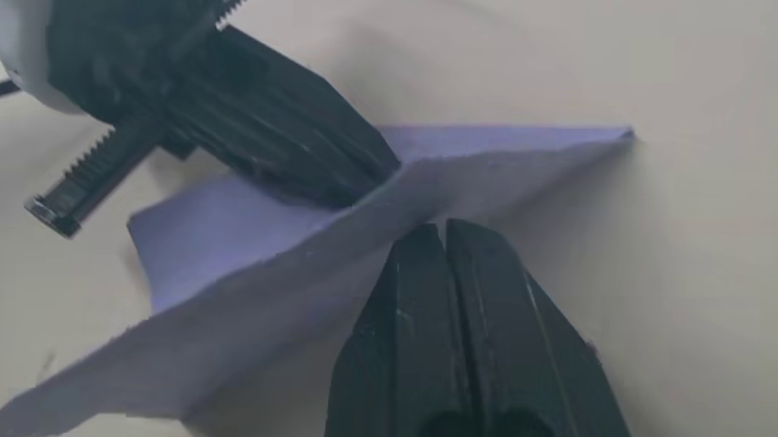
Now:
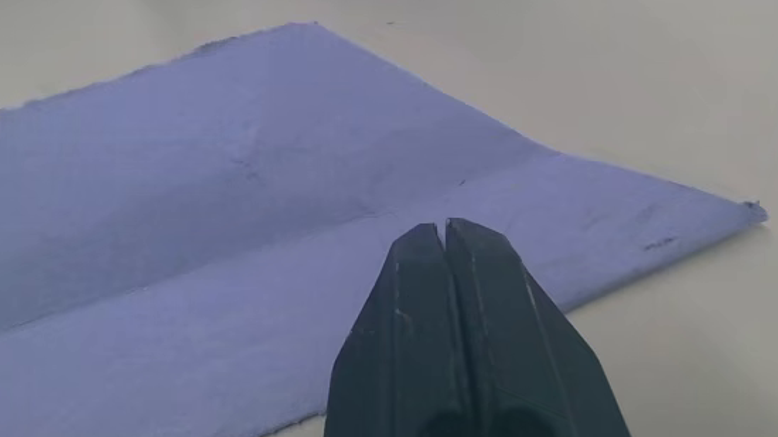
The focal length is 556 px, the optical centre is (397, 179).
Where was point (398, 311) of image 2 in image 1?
on the gripper
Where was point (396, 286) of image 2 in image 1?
on the gripper
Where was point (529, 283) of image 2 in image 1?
on the gripper
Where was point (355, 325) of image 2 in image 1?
on the gripper
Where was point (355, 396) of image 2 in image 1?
on the gripper
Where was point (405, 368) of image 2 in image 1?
on the gripper
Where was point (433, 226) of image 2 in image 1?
on the gripper
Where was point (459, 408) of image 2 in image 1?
on the gripper
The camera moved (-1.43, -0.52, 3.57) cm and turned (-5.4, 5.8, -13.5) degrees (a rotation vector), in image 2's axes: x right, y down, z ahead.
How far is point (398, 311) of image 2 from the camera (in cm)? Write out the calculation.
Match in image 1: it moves with the camera, so can't triangulate
Depth by eye ≈ 6.8 cm
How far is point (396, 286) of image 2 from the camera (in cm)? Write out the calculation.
Match in image 1: it moves with the camera, so can't triangulate
Depth by eye ≈ 7.2 cm
